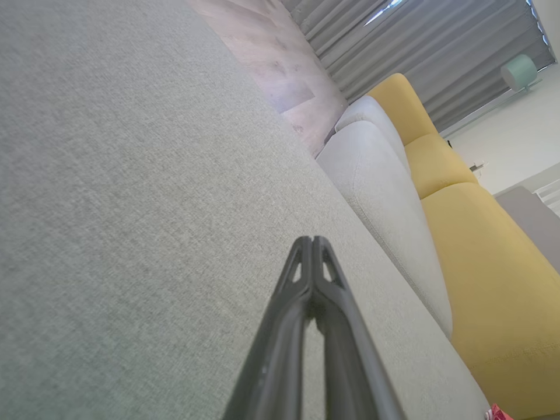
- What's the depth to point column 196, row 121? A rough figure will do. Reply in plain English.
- About 241 millimetres.
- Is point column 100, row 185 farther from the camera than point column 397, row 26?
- No.
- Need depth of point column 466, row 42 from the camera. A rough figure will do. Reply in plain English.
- Maybe 2828 millimetres.
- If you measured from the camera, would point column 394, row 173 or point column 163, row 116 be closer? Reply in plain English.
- Closer: point column 163, row 116
